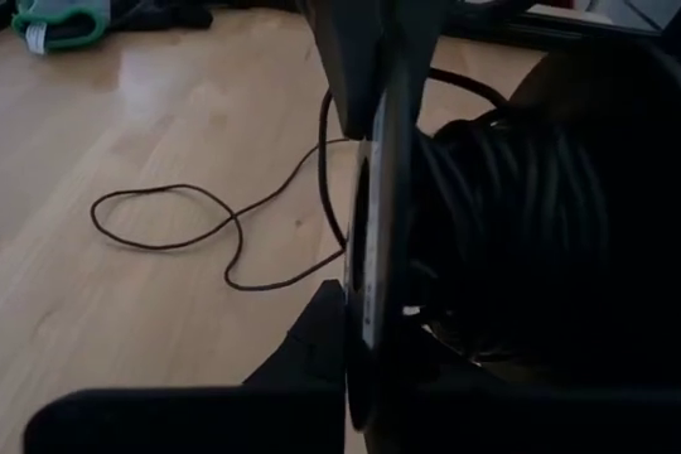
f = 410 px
Where's the round black two-disc spool at column 609, row 88 relative to the claw, left or right?
right
What's the depth of the round black two-disc spool at column 609, row 88 in this frame, in inches? Number only.
3.5
